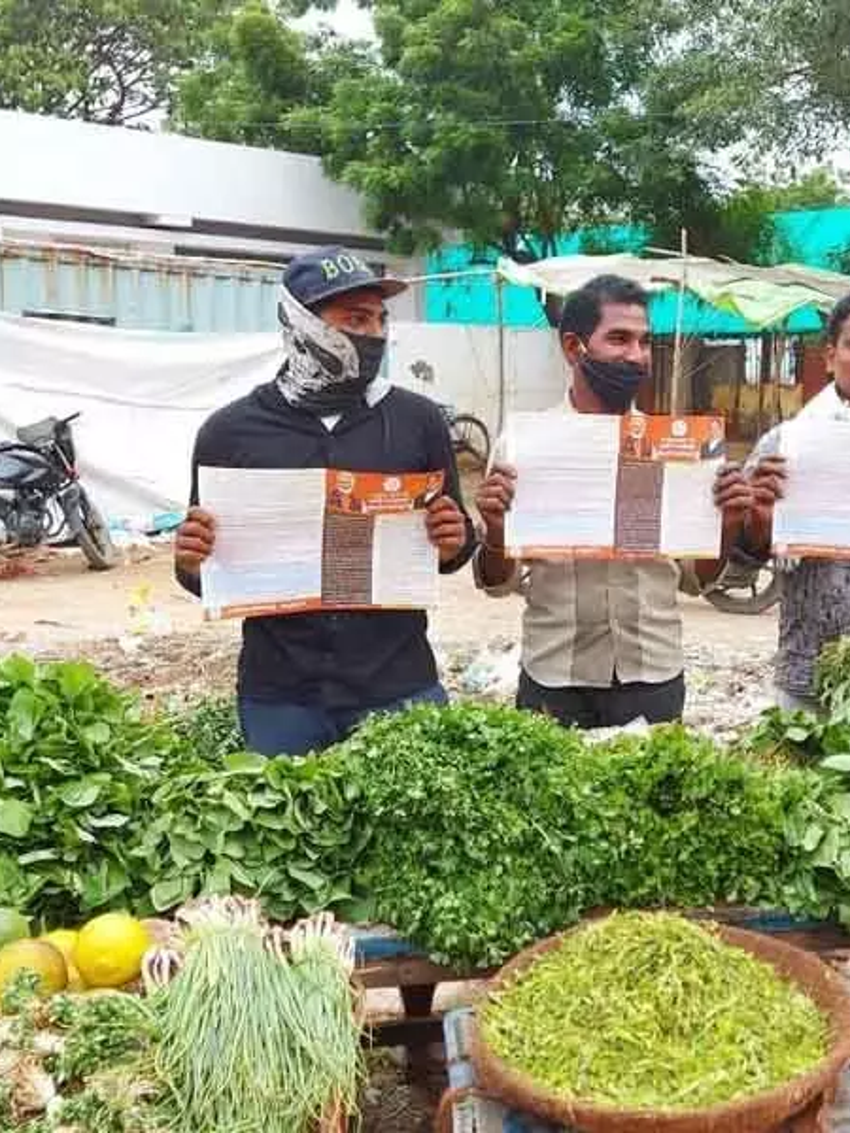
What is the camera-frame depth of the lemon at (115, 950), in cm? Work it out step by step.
Opposite edges: (71, 947), (149, 947)
Actual size across the line of sight: about 15.5 cm
Apparent size = 149 - 71 = 78 px
Focal length: about 1310 px
Depth = focal length * actual size / apparent size = 1310 * 15.5 / 78 = 260.3 cm
